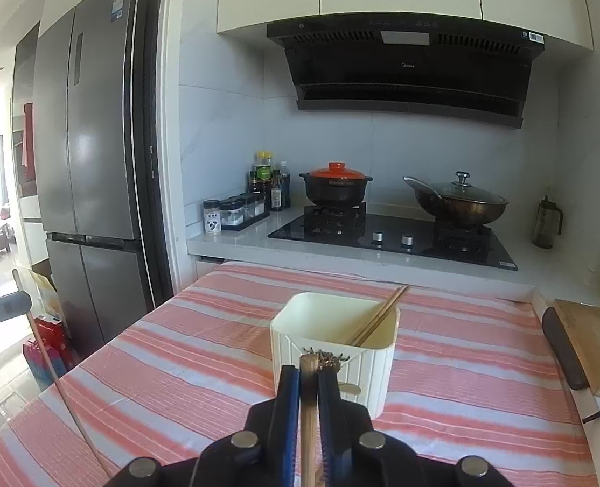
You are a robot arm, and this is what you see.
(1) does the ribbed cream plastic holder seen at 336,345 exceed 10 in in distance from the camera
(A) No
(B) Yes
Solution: B
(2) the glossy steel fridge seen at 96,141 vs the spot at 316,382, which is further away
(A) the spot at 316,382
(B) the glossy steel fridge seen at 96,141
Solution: B
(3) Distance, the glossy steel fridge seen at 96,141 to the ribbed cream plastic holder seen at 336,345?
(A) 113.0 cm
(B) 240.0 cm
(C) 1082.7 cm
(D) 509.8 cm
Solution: A
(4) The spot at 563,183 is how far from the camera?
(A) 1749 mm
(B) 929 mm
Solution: B
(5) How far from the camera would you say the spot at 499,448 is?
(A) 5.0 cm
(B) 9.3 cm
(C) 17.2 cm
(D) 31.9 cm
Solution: D
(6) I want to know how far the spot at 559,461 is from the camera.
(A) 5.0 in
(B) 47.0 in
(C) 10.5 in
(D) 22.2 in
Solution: C
